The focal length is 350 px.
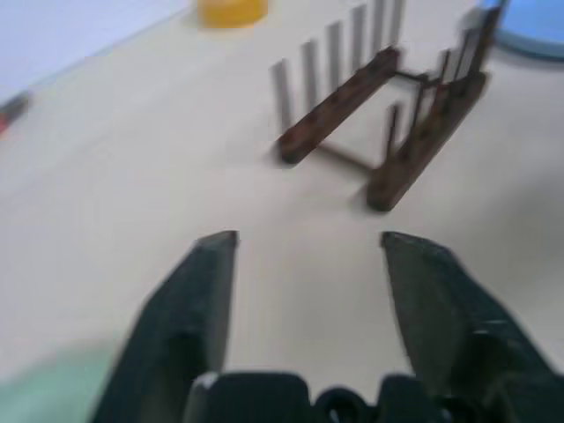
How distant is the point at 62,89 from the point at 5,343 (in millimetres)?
332

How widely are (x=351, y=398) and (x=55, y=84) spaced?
0.533 meters

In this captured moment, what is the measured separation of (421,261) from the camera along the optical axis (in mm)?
81

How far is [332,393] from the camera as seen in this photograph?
65mm

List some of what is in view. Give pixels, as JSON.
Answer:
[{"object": "rack", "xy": [379, 115]}]

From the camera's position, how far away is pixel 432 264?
7.8 centimetres

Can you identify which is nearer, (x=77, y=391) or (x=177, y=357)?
(x=177, y=357)

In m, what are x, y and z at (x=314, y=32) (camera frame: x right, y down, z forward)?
(0.040, -0.230, 0.439)

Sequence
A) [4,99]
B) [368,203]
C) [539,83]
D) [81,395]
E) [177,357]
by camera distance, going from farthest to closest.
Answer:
1. [4,99]
2. [539,83]
3. [368,203]
4. [81,395]
5. [177,357]

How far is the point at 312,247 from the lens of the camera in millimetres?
248

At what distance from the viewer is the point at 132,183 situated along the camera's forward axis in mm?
312

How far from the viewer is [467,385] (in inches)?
2.76

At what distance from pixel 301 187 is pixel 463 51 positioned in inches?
7.07

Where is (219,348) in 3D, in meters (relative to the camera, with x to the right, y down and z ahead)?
(-0.014, 0.029, 0.075)

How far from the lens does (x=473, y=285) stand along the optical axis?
0.072 meters

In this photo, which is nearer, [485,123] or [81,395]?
[81,395]

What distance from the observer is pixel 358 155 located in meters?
0.299
